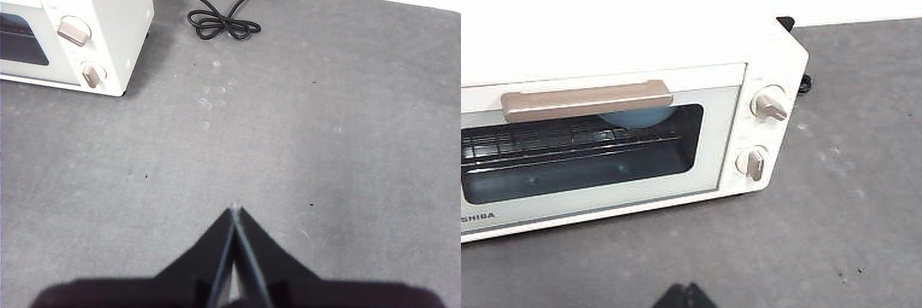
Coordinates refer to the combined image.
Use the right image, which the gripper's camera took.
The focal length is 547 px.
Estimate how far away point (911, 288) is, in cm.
58.3
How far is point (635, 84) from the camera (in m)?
0.449
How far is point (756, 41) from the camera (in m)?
0.497
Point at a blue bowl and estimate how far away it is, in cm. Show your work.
Location: (641, 117)
Endpoints: (608, 123), (671, 114)
Apparent size = √((671 − 608)² + (123 − 114)²) = 64 px
Physical size ≈ 5.9 cm
Distance = focal length × physical size ÷ apparent size = 547 × 5.9 ÷ 64 = 50.4 cm
